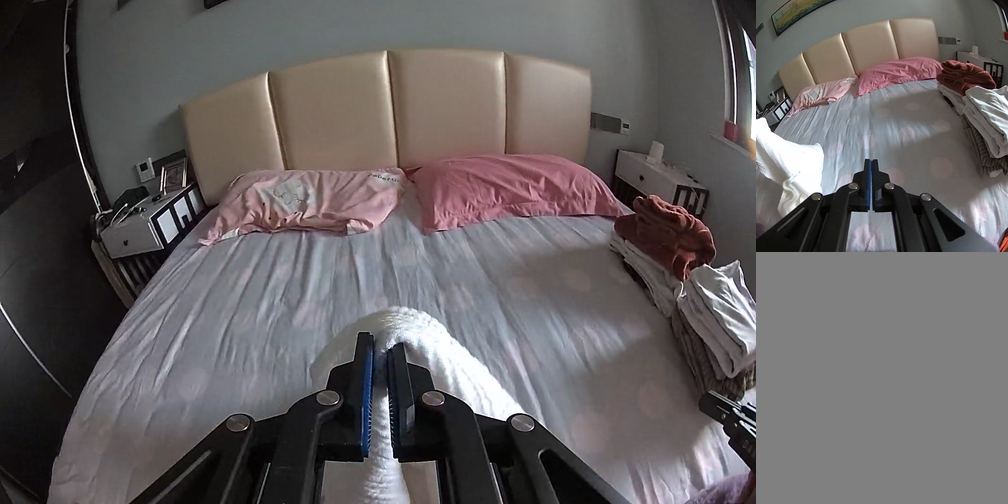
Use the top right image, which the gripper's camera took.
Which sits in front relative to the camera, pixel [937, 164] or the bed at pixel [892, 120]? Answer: pixel [937, 164]
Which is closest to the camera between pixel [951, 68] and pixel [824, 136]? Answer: pixel [951, 68]
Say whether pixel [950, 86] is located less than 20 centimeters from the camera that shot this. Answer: No
